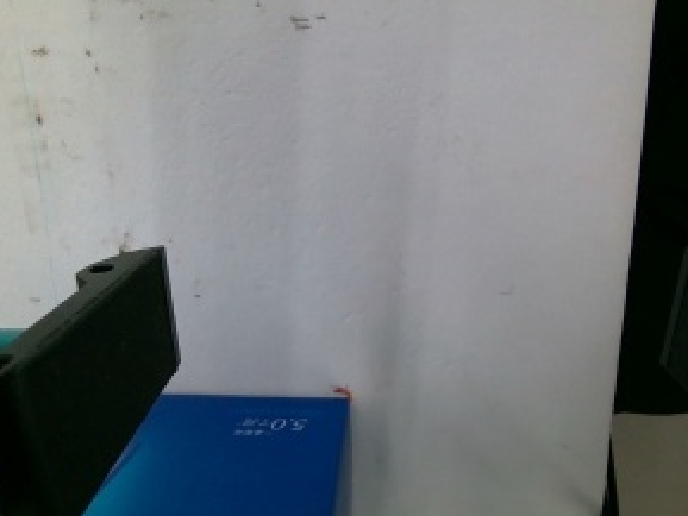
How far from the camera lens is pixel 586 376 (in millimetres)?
269

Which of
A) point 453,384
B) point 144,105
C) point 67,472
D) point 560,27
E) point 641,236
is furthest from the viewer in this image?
point 641,236

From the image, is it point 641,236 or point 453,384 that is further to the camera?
point 641,236

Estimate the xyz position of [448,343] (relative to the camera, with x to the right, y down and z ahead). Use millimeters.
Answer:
(56, 45, 271)

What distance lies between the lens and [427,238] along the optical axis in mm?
259

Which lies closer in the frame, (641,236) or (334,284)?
(334,284)

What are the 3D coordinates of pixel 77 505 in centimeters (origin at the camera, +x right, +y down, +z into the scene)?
(-3.5, 3.3, 7.1)

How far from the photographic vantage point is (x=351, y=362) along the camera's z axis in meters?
0.277

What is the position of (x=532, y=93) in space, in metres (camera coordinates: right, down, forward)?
(0.090, -0.078, 0.240)

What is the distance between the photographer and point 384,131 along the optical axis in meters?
0.249

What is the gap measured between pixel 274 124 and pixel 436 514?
234mm

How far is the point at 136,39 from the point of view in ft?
0.816

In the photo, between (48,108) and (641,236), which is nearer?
(48,108)

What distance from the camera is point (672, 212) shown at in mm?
340

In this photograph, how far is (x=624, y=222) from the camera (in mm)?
250

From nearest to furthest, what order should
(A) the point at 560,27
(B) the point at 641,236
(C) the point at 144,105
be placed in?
(A) the point at 560,27
(C) the point at 144,105
(B) the point at 641,236

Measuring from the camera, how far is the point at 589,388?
0.889 ft

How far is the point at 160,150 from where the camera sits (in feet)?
0.852

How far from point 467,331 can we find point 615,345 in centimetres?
7.9

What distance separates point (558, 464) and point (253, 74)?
263mm

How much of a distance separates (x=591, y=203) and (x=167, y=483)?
0.231 metres

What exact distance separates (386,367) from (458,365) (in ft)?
0.125

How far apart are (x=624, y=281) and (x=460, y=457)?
0.130 meters
